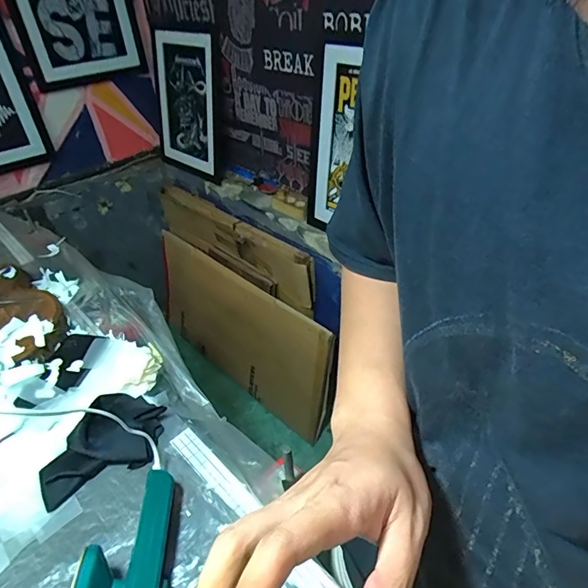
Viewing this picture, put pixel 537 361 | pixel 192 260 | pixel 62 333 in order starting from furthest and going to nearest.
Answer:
pixel 192 260
pixel 62 333
pixel 537 361

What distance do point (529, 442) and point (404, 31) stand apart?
23.4 cm

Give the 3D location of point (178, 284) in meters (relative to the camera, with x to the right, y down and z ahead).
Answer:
(-0.478, -0.040, 1.754)

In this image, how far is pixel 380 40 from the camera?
0.855 ft

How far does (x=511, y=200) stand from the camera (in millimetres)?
191

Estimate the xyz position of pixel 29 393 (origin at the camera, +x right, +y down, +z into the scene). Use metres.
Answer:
(-0.412, 0.155, 0.658)

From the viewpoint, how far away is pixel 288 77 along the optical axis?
1.21 metres

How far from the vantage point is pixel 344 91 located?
3.537 feet

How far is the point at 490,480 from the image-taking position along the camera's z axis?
255 mm

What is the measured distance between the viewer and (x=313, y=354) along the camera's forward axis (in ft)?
5.12

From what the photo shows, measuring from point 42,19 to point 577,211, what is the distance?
1.72 m

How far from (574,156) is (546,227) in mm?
29

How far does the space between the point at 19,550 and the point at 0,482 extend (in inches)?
4.00

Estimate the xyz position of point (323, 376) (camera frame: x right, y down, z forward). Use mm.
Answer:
(93, 263, 1348)

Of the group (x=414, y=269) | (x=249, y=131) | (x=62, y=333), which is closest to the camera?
(x=414, y=269)

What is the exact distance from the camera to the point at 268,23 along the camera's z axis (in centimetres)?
117.5

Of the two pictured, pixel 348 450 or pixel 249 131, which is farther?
pixel 249 131

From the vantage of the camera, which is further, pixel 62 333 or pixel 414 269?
pixel 62 333

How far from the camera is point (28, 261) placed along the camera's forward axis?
3.377ft

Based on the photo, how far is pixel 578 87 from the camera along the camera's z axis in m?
0.16

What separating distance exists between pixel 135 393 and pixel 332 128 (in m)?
0.84

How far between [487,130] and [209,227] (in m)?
1.51
